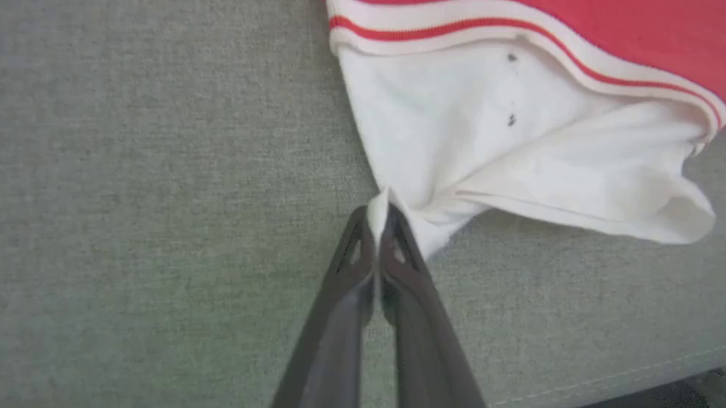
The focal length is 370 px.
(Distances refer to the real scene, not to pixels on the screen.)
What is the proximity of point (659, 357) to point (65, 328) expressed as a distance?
0.717 feet

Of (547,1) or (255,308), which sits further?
(547,1)

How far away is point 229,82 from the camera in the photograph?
118 millimetres

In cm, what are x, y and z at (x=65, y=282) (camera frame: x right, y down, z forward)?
(-8.7, 2.3, 10.4)

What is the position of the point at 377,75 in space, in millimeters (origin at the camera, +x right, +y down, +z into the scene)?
(5, -45, 126)

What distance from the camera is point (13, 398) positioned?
101 millimetres

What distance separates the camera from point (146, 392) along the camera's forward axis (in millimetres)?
108

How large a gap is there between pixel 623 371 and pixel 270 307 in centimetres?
14.4

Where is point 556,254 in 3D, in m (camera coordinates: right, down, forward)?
(0.074, 0.019, 0.139)

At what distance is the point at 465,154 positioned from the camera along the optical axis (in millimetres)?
127

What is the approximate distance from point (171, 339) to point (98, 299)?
0.02 meters

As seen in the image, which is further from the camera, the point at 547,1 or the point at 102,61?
the point at 547,1

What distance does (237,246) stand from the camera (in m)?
0.12

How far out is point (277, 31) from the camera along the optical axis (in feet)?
0.40

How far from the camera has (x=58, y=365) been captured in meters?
0.10

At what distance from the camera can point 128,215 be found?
108 mm

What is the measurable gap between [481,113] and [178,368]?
13.0 cm

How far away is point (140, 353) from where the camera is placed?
4.24 inches

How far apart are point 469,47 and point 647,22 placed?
90 millimetres

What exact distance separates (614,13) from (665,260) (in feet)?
0.35
